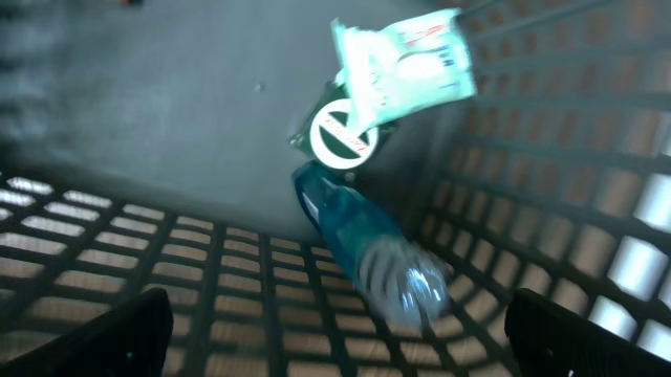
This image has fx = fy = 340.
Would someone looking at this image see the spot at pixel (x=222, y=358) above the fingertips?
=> no
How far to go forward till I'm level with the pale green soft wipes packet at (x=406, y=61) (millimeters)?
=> 225
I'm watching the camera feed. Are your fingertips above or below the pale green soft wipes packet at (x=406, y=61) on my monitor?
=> below
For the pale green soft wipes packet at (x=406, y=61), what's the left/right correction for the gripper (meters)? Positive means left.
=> -0.056
